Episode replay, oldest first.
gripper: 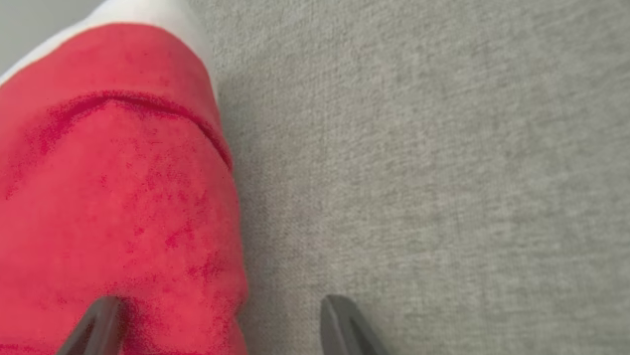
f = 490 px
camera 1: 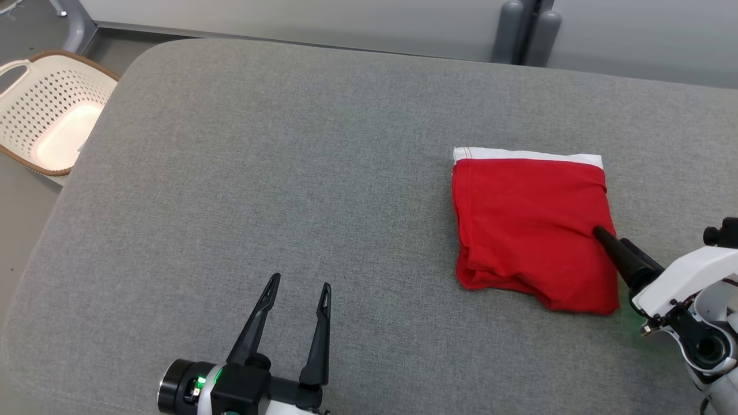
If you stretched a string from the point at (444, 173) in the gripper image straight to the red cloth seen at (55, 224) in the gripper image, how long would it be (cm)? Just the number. 9.3
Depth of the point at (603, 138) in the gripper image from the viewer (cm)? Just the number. 10.9
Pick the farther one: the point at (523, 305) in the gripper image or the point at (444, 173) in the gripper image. point at (444, 173) in the gripper image
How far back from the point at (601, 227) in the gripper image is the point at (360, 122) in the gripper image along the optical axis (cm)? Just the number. 4.2
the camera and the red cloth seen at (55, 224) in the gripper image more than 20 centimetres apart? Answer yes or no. No
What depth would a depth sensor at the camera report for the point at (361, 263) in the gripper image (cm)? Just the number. 12.0
